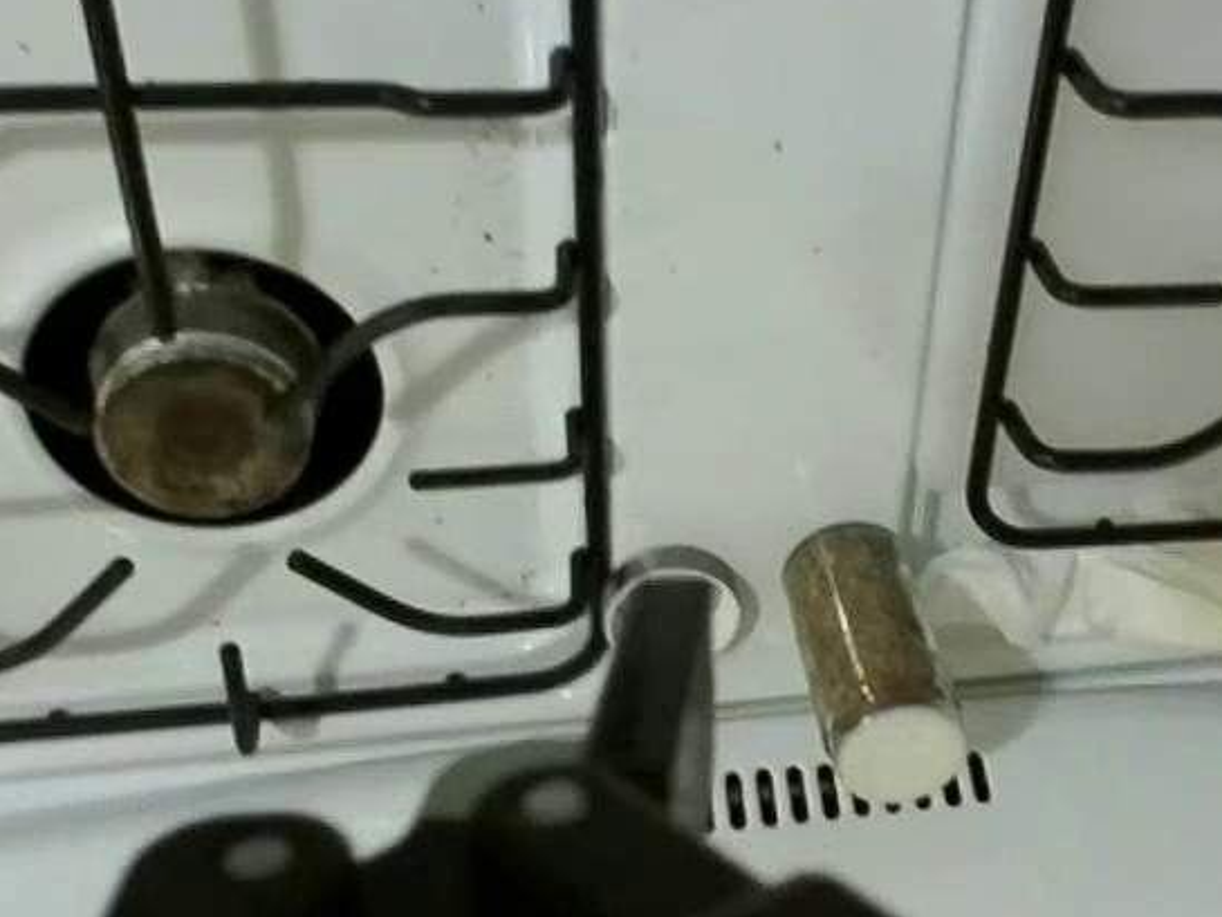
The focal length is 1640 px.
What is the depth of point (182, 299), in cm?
47.7
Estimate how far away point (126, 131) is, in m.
0.392
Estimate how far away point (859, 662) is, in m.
0.495
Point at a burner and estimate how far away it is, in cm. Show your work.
Pixel: (200, 456)
Edges: (184, 255), (227, 523)
Apparent size = √((227 − 184)² + (523 − 255)²) = 271 px
Actual size ≈ 8.1 cm
Distance from the camera = focal length × actual size ÷ apparent size = 1640 × 8.1 ÷ 271 = 49.0 cm
